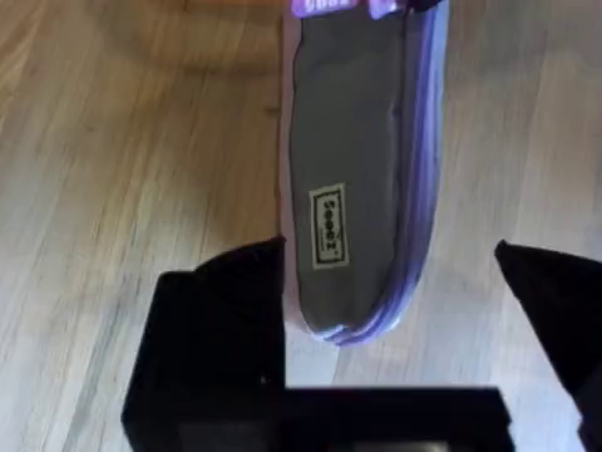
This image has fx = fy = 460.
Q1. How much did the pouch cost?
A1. The photo can't show what the pouch cost.

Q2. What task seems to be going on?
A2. The gripper seems to be approaching or handling a fabric pouch, though the exact task isn't clear.

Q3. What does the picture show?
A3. A grey fabric pouch with purple edging and a small label lies on a wood-grain surface, with black gripper parts in the foreground.

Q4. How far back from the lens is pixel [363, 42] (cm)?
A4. 20.5 centimetres

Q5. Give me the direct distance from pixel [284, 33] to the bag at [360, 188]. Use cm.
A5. 14.7 centimetres

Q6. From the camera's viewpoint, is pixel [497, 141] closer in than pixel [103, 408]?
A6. no

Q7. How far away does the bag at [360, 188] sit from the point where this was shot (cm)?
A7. 20.2 centimetres

